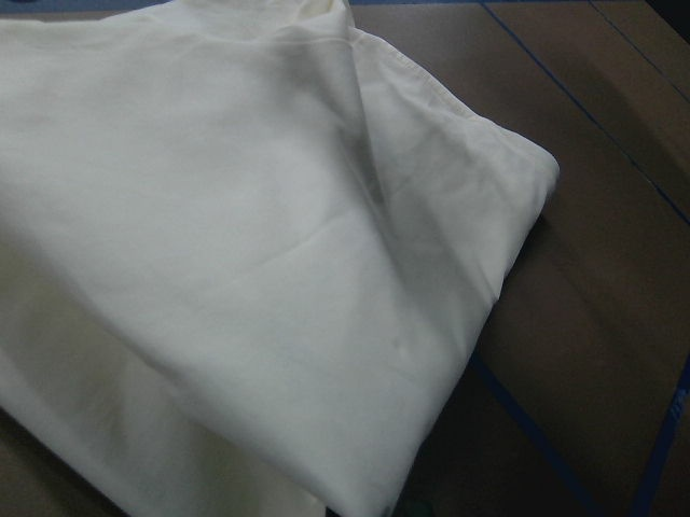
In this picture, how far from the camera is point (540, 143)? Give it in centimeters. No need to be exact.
45 cm

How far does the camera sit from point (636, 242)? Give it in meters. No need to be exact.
0.44 m

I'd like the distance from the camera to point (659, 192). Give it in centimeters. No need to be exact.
53 cm

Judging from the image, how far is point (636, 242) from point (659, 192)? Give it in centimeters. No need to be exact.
14 cm

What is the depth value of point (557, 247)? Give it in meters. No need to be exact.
0.37 m

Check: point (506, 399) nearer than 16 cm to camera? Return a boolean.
False

